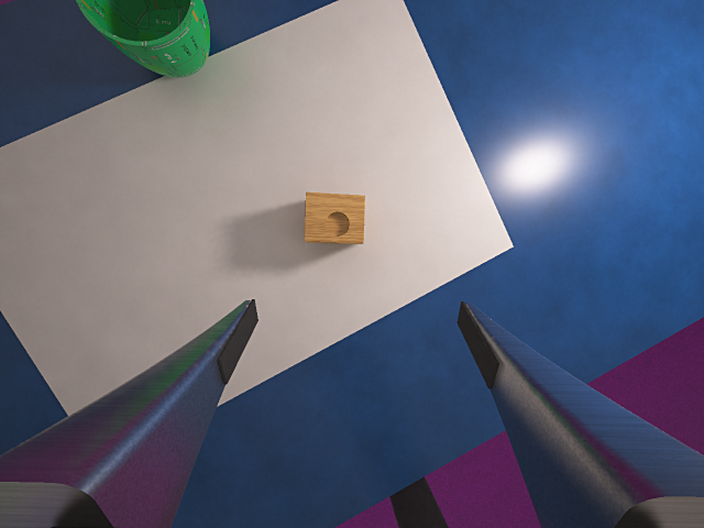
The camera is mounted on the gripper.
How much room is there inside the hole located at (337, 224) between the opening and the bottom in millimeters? 7 mm
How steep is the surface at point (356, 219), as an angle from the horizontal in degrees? 0 deg
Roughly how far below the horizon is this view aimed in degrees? 83 deg
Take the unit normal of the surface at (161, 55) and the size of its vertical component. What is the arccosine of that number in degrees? 87 deg
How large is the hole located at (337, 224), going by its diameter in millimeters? 28 mm
